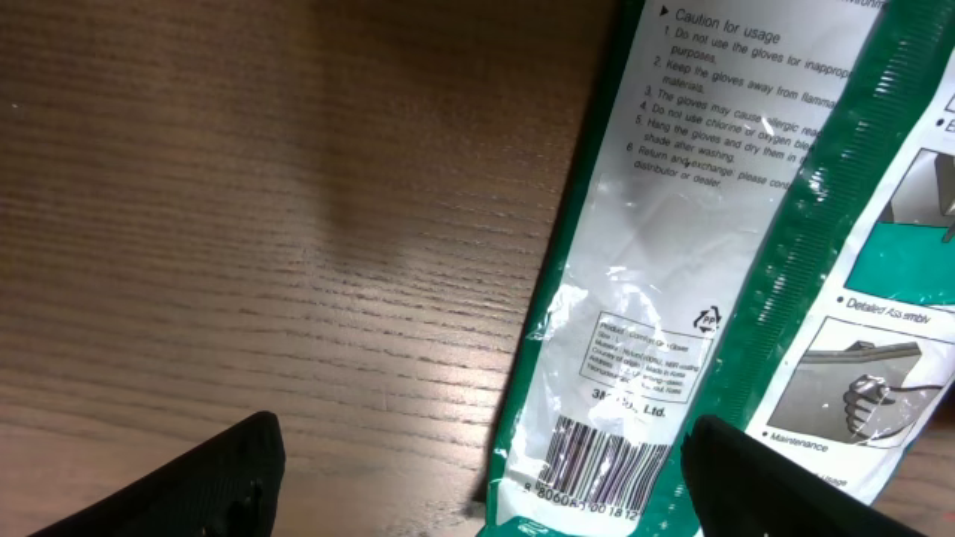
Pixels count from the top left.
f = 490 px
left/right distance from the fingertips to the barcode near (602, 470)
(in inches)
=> Right 1.5 in.
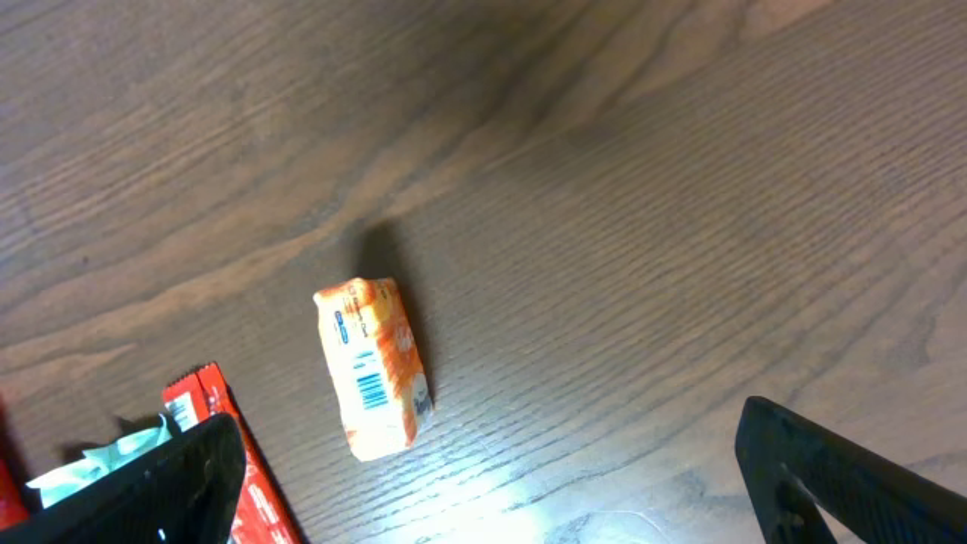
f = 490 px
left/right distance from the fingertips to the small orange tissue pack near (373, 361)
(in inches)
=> Left 1.7 in.
